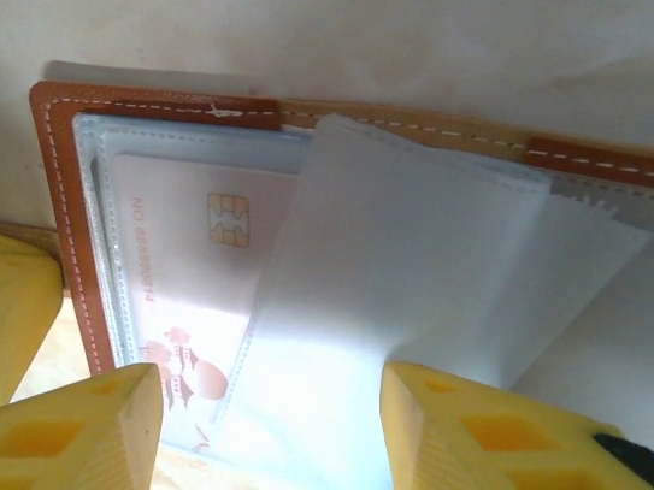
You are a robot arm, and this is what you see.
The lateral offset of the credit cards at [190, 273] from the gripper fingertips is 1.9 centimeters to the left.
The gripper's vertical error to the credit cards at [190, 273], expressed in its own frame, is 0.9 centimeters up.
